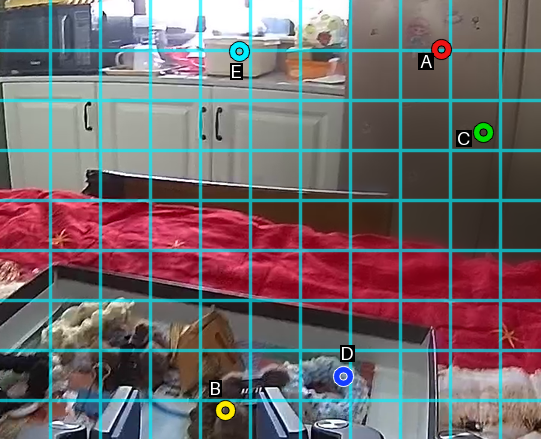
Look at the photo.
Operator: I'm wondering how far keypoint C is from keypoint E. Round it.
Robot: approximately 0.9 meters
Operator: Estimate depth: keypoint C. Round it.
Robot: approximately 1.3 meters
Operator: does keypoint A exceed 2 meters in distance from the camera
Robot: nope
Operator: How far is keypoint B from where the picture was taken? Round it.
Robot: approximately 0.3 meters
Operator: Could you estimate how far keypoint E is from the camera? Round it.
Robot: approximately 1.9 meters
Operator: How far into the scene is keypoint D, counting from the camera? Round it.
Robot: approximately 0.4 meters
